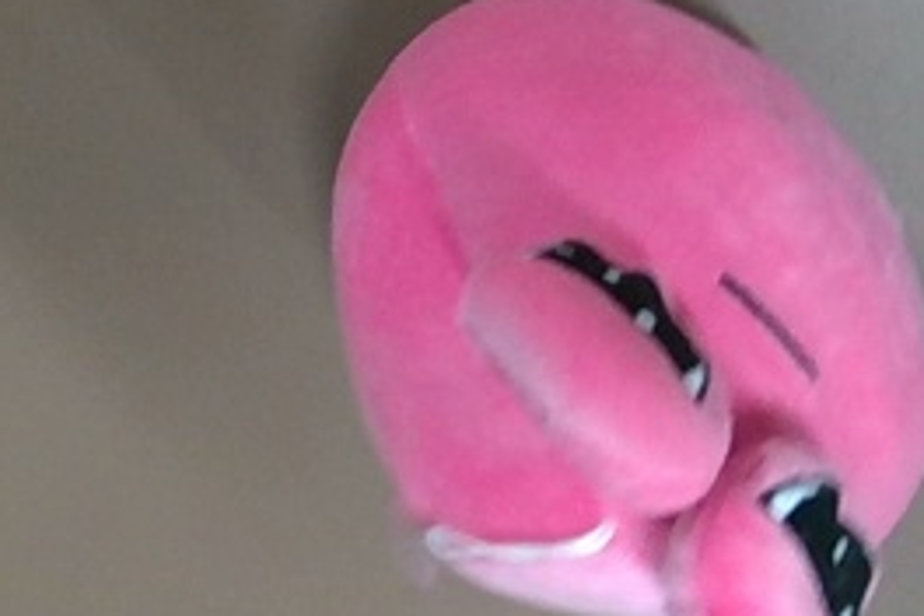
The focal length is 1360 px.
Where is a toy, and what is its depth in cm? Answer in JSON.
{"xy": [642, 344], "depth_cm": 26.2}
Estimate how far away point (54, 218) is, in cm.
49.3
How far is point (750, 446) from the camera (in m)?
0.292
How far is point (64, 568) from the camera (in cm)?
53.5
